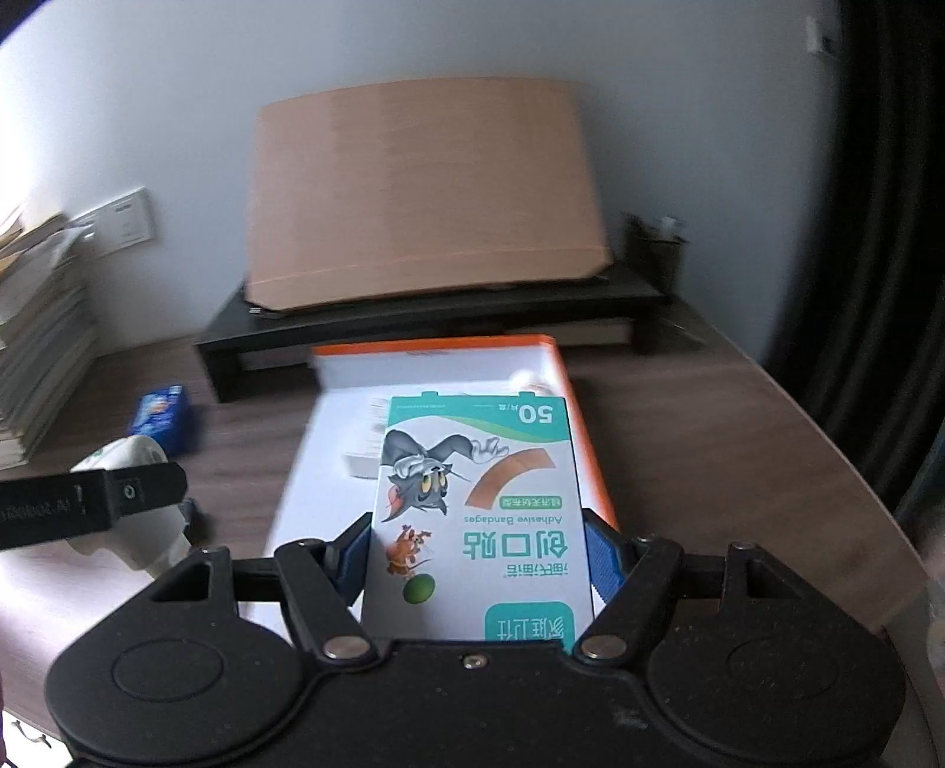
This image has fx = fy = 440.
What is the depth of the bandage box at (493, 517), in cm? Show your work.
Real size ≈ 6.2 cm
Edges: (374, 509), (582, 523)
Size in pixels = √((582 − 374)² + (523 − 509)²) = 208 px
Distance = focal length × real size / size in pixels = 440 × 6.2 / 208 = 13.1 cm
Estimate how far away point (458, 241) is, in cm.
43.2
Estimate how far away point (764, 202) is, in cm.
58.3
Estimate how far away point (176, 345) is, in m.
0.559
